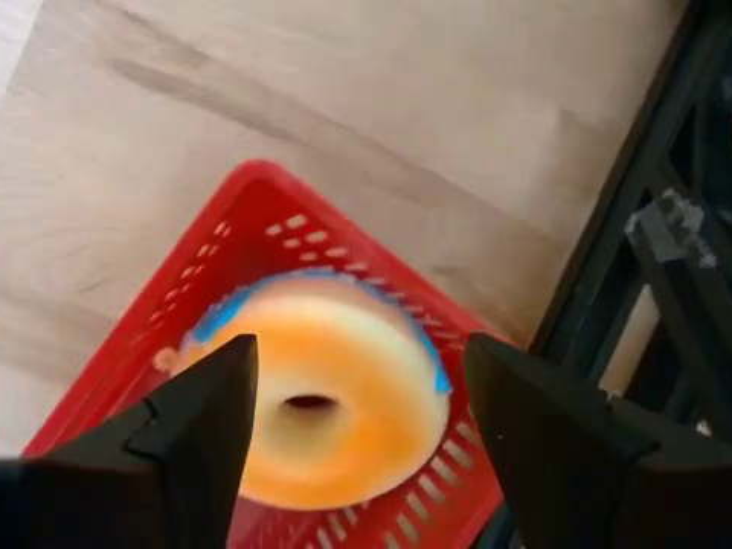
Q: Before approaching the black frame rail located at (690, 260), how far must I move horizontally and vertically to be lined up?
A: right by 10.7 cm; up by 0.4 cm
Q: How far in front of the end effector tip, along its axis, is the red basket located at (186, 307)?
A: 5.4 cm
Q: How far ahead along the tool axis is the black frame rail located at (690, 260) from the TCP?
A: 5.2 cm
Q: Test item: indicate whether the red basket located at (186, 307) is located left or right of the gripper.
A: left
